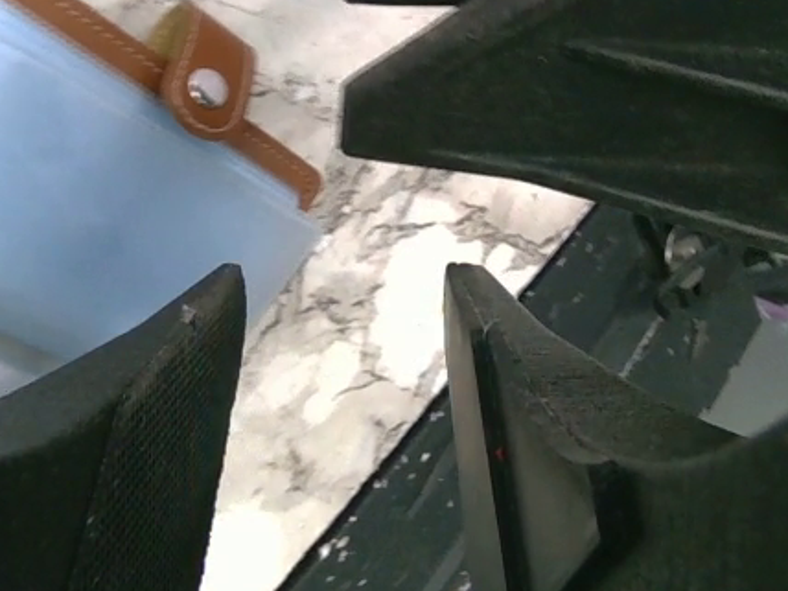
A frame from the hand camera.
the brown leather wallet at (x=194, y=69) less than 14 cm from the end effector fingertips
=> Yes
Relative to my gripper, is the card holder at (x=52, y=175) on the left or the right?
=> Left
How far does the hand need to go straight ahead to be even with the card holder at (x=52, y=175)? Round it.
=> 4 cm
